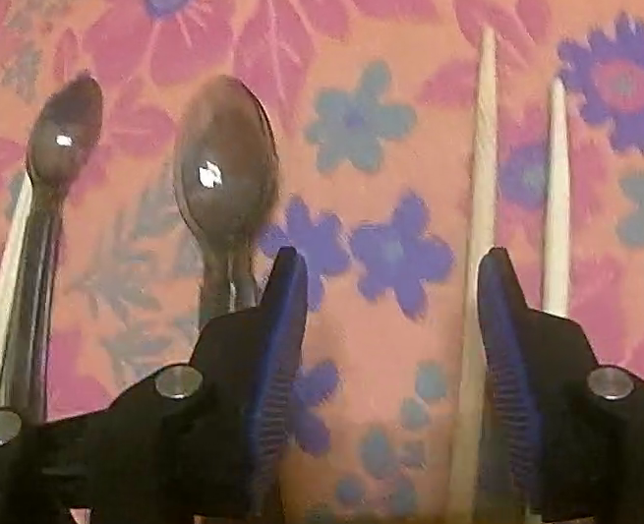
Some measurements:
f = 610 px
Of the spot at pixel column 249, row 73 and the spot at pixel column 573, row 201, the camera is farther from the spot at pixel column 249, row 73.
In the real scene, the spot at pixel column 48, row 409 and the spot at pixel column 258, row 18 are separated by 0.160 meters, point to point.
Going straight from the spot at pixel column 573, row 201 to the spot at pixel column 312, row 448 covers 0.095 meters.
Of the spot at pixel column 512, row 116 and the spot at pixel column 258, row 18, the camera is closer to the spot at pixel column 512, row 116.
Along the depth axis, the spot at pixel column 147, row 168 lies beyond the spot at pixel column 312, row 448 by 0.049 meters.
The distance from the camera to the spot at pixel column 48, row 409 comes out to 0.191 meters.
